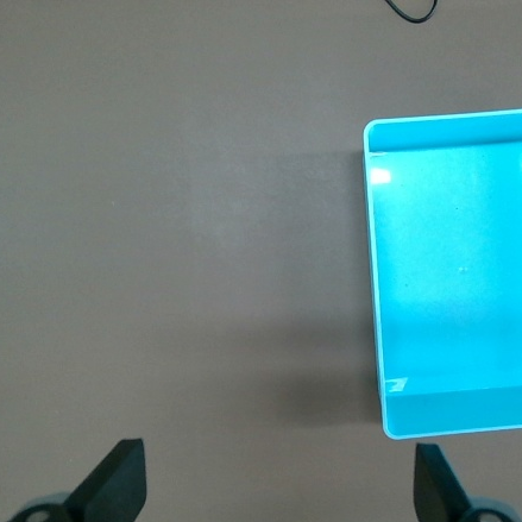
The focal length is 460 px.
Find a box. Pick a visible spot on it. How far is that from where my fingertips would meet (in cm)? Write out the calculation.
Where the fingertips would meet: at (284, 454), depth ≈ 16.4 cm
Box: at (490, 268), depth ≈ 55.3 cm
Ahead = object depth - fingertip depth = 55.3 - 16.4 = 38.9 cm
Right of the fingertips ≈ 22.3 cm
Down from the fingertips ≈ -8.3 cm
Straight-line distance = √(ahead² + right² + down²) = √(38.9² + 22.3² + (-8.3)²) = 45.6 cm
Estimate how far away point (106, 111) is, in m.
0.53
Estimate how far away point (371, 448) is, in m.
0.57
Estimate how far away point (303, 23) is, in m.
0.52
